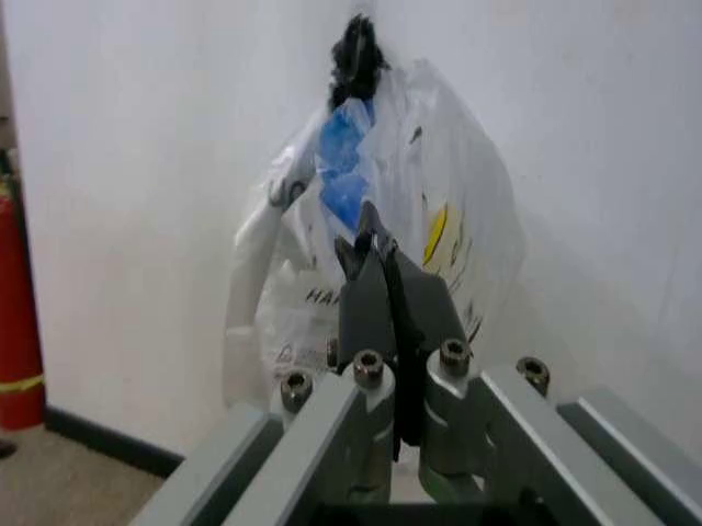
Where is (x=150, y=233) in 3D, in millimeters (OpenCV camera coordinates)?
(-373, -44, 667)

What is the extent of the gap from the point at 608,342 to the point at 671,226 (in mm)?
121

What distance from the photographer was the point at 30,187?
2.532 ft

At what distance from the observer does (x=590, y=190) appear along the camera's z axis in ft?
1.396

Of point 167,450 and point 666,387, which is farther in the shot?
point 167,450

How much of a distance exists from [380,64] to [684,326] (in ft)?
1.435

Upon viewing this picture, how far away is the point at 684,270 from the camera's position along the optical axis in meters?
0.404

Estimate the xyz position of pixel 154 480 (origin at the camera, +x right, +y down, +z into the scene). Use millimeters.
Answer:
(-400, 333, 726)

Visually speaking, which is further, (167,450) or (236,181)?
(167,450)

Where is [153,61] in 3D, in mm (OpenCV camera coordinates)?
(-343, -268, 619)

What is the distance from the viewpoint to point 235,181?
59.1cm

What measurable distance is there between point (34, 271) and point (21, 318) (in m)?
0.100

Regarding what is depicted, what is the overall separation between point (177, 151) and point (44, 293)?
468mm

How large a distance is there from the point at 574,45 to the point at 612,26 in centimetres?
3.9

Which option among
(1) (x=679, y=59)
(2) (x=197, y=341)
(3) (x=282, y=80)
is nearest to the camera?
(1) (x=679, y=59)

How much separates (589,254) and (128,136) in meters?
0.761

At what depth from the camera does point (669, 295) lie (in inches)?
16.19

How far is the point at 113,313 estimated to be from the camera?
727 mm

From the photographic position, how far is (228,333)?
49.7 cm

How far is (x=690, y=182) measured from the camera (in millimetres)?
393

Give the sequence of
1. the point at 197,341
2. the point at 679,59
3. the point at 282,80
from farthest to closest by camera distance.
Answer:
1. the point at 197,341
2. the point at 282,80
3. the point at 679,59

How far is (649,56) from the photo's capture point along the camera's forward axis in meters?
0.391

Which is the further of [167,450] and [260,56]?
[167,450]
